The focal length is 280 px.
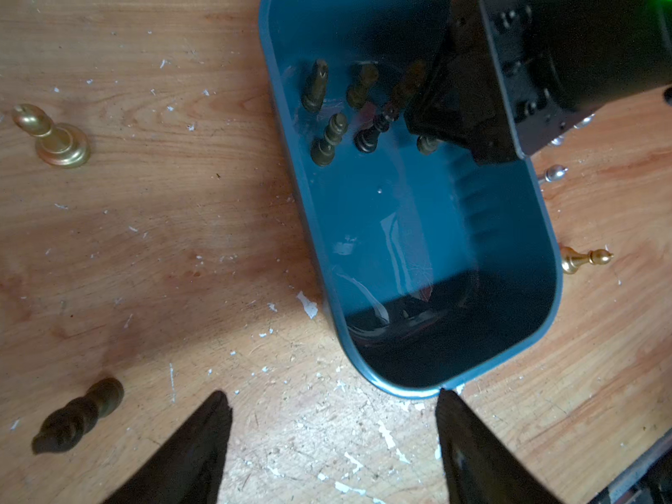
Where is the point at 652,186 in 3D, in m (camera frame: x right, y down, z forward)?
(0.389, -0.076, 0.354)

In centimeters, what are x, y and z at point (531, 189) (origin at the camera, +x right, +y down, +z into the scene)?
(13.4, -4.0, 19.5)

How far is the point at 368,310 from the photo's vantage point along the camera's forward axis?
213 millimetres

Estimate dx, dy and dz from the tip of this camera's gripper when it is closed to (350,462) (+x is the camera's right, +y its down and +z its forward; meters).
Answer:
(0.012, 0.087, 0.101)

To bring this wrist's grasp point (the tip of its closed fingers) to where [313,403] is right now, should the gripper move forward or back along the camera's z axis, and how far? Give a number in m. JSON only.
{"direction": "forward", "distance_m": 0.098}

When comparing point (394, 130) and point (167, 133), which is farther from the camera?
point (394, 130)

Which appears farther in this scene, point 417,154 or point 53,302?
point 417,154

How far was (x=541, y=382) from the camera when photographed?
26.0cm

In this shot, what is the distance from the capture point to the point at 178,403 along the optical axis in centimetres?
17.0

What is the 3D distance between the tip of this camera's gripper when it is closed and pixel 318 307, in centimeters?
10.8

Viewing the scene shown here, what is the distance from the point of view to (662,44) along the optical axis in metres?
0.085

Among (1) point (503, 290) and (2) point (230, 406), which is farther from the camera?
(1) point (503, 290)

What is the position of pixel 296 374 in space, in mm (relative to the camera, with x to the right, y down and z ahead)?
(-27, 78, 194)

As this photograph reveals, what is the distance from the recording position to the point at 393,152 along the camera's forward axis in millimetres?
236

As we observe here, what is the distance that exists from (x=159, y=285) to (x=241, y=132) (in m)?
0.112

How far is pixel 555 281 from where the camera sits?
18.9cm

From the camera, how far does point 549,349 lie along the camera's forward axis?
0.268 metres

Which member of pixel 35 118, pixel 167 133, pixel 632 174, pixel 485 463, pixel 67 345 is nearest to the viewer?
pixel 485 463

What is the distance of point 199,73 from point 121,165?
8.2 cm

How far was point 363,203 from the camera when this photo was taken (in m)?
0.222

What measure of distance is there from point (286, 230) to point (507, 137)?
0.140 metres

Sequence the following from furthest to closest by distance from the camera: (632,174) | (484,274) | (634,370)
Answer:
(632,174) → (634,370) → (484,274)

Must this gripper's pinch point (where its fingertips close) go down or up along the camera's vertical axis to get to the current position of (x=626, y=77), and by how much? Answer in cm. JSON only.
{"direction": "up", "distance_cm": 10.3}

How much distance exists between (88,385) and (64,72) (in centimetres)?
18.0

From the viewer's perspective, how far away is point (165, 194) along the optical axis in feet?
0.594

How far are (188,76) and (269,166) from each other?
0.081 metres

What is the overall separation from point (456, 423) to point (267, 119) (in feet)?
0.678
